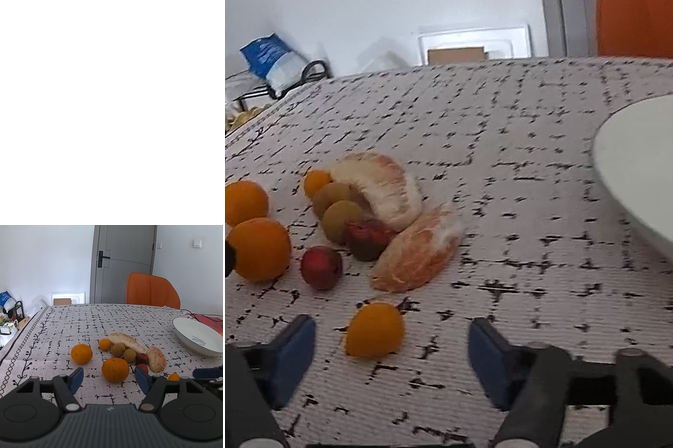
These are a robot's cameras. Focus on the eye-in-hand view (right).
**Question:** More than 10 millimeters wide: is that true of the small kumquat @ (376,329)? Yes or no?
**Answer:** Yes.

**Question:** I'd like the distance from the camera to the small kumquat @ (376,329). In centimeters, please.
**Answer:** Estimated at 18.6 centimeters.

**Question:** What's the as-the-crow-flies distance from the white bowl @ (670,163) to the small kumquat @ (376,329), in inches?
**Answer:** roughly 8.4 inches

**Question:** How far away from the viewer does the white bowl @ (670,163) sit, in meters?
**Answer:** The camera is 0.240 meters from the white bowl @ (670,163).

